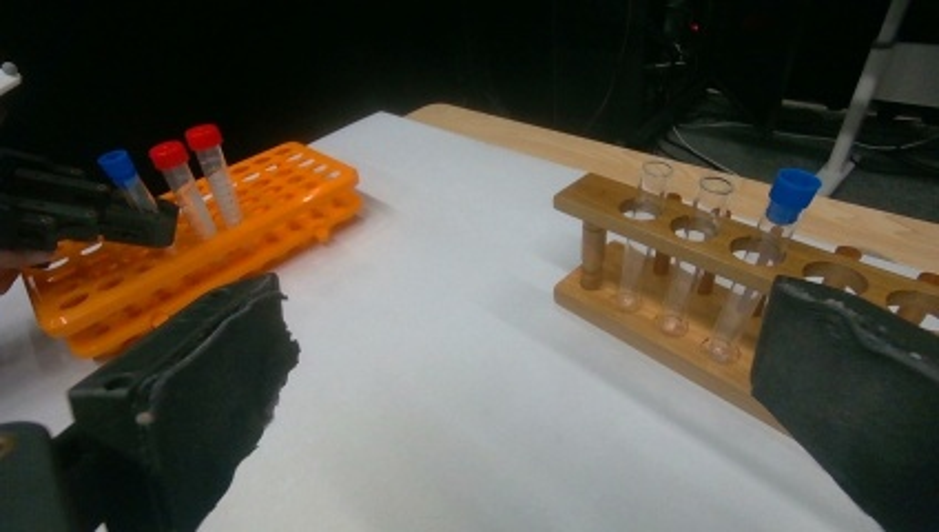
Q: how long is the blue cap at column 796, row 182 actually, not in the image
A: about 2.2 centimetres
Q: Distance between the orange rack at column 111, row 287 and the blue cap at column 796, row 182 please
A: about 40.6 centimetres
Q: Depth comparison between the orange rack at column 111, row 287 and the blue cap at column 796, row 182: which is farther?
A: the orange rack
